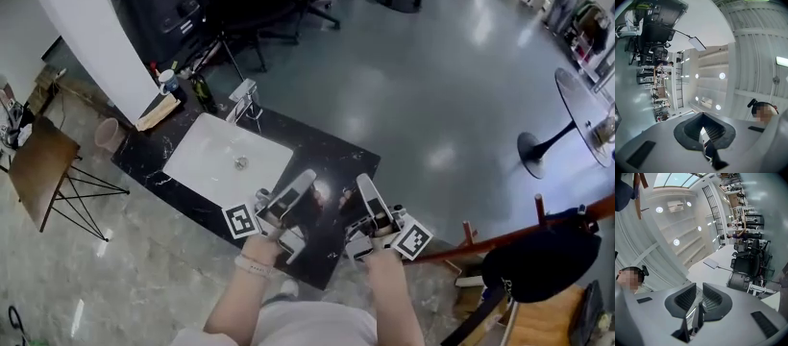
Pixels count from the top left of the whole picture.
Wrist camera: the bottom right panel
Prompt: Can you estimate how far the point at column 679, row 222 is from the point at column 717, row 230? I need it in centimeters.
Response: 479.6 cm

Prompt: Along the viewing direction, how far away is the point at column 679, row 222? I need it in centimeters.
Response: 436.2 cm

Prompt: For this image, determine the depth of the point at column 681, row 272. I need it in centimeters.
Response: 190.0 cm

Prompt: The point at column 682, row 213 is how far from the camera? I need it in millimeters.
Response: 4109 mm

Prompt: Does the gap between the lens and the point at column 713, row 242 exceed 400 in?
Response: no

